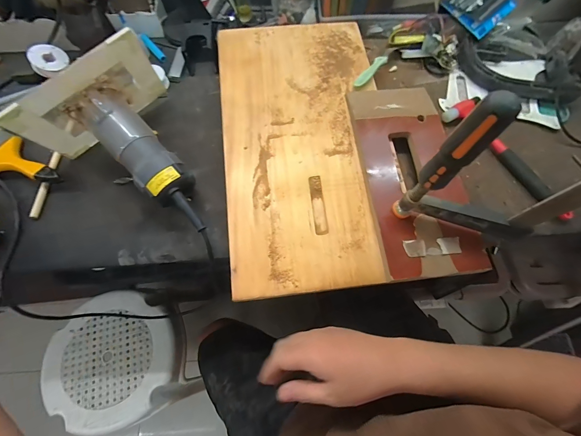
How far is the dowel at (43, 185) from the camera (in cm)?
45.3
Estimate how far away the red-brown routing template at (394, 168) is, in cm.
43.3
